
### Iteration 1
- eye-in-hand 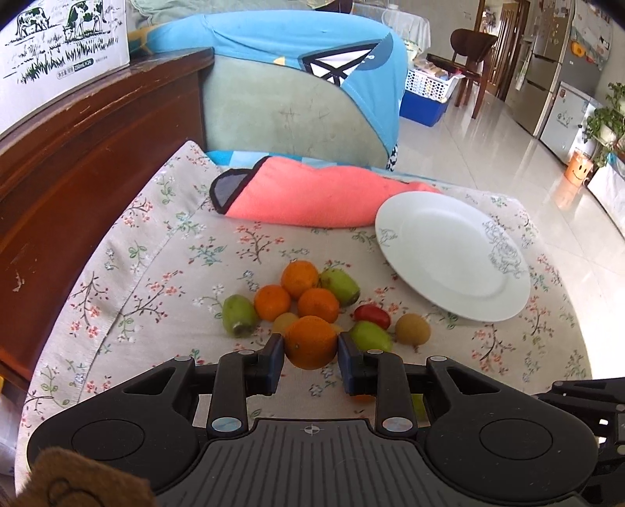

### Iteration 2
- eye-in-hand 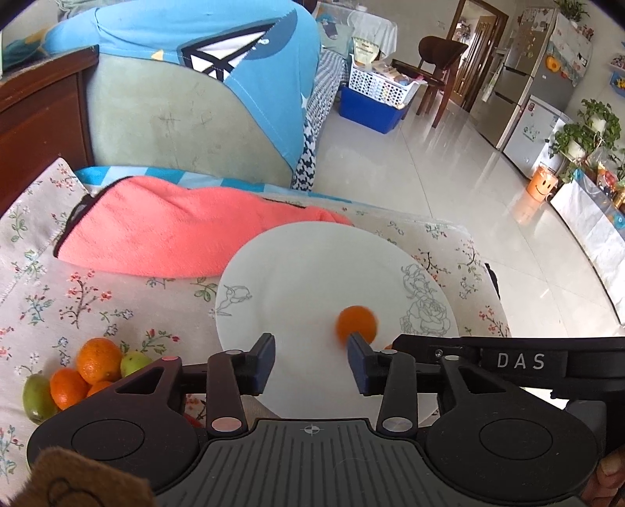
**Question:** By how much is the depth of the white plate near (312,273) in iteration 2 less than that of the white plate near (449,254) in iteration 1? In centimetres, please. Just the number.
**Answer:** 5.3

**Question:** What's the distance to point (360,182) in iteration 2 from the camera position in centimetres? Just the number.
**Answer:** 109.8

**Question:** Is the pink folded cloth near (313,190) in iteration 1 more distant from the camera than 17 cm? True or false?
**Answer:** true

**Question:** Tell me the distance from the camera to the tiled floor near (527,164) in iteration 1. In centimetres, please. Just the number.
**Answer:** 153.1

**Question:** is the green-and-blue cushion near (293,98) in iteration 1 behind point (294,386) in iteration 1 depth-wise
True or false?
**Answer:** true

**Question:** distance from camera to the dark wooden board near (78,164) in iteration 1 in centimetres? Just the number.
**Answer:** 18.8

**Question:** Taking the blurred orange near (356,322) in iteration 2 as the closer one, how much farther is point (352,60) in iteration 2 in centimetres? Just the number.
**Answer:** 112.6

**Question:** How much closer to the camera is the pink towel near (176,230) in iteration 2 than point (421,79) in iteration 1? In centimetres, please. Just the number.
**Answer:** 112.8

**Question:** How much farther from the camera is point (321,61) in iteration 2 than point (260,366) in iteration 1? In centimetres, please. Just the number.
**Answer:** 93.7

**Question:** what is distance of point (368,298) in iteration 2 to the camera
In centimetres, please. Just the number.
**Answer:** 25.4

